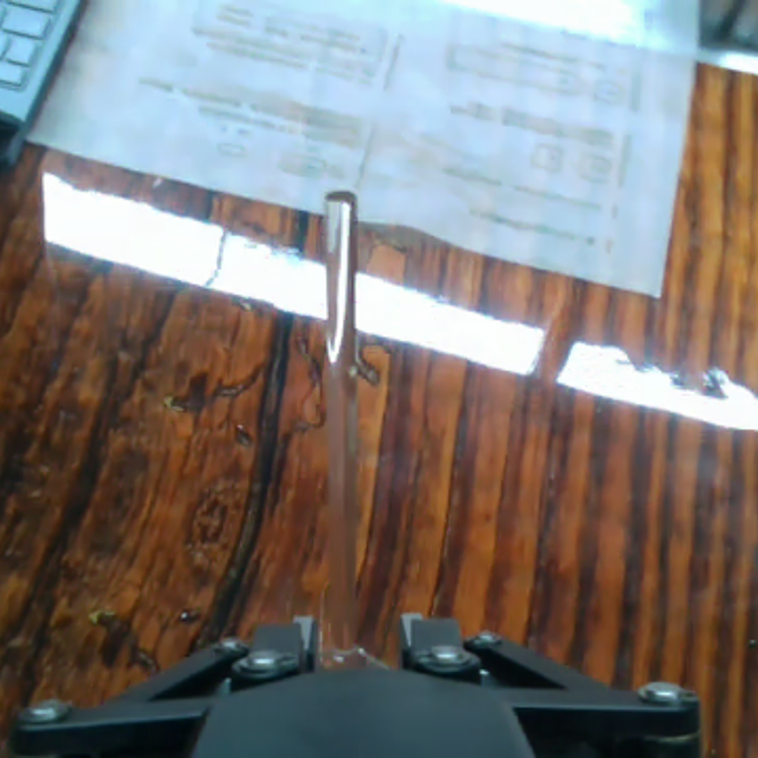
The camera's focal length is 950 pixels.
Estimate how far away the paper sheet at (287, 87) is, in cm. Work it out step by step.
True span: about 34.1 cm
Opposite edges: (68, 53), (680, 148)
Span in the image = sqrt((680 - 68)^2 + (148 - 53)^2) = 619 px
Depth = focal length * true span / span in the image = 950 * 34.1 / 619 = 52.3 cm
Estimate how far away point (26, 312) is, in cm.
46.8
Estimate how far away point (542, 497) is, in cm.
44.4
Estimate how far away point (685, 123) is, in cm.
53.3
